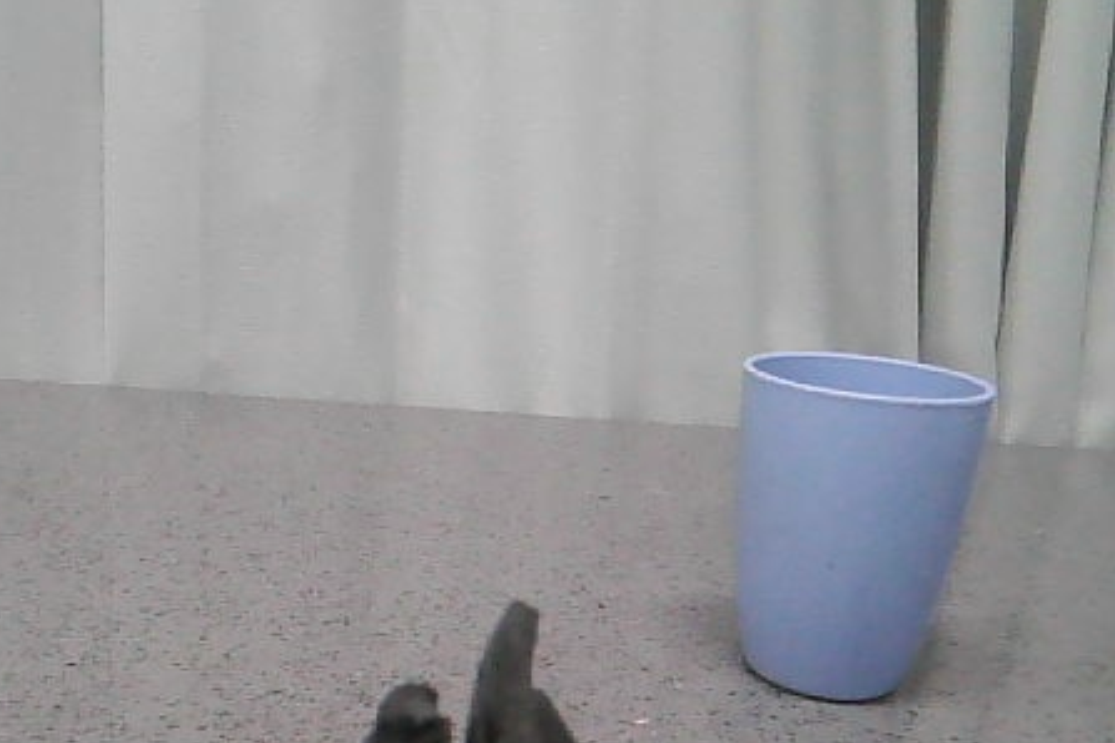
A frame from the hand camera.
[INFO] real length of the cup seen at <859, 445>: 12 cm
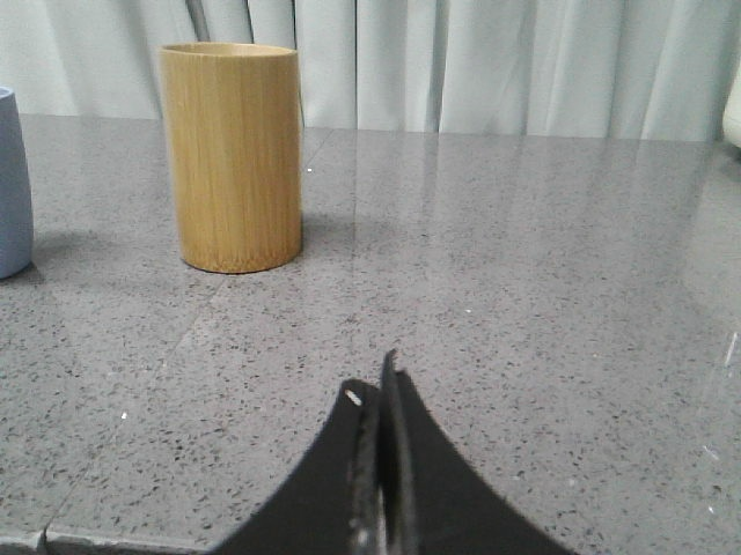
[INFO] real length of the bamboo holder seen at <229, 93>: 15 cm
